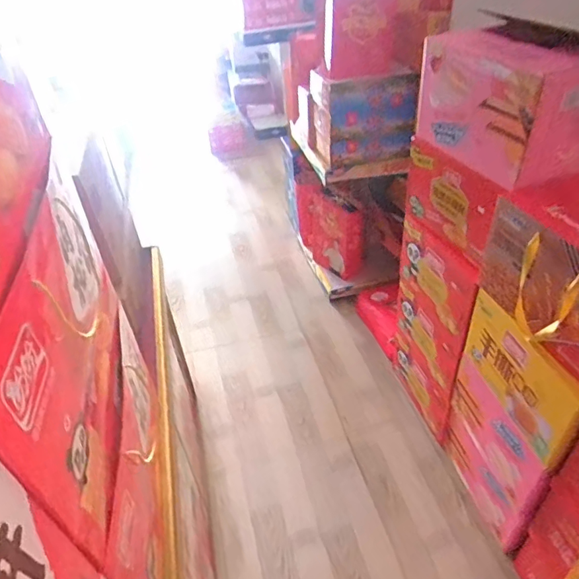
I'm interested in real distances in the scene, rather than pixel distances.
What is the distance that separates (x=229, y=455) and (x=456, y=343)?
2.978 ft

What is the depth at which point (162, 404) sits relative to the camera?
3.195 feet

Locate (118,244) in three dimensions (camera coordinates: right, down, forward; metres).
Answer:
(-0.407, -0.106, 1.143)

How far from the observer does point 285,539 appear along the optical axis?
4.716 ft

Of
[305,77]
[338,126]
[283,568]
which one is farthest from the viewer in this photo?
[305,77]

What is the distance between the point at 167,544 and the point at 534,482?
0.817 metres

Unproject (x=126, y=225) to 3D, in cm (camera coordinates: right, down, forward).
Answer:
(-43.4, -17.0, 127.8)

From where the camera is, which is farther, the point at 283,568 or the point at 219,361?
the point at 219,361

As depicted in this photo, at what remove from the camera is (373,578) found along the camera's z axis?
4.249 ft

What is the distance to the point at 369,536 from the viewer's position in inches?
54.46

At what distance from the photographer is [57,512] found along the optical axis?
420 mm

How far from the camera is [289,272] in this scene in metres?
2.370

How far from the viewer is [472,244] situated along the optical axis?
1.126m

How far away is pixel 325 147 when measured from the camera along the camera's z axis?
5.907ft

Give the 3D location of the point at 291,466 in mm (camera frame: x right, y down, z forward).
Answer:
(9, 622, 1626)

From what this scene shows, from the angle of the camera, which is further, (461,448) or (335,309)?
(335,309)

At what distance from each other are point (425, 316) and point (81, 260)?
3.511 feet

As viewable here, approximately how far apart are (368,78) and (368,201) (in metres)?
0.600

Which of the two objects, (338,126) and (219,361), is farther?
(219,361)

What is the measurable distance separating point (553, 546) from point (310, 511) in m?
0.720

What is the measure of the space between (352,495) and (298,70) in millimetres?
1601

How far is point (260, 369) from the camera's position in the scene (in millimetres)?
1976

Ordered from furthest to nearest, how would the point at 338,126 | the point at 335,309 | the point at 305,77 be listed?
the point at 335,309
the point at 305,77
the point at 338,126
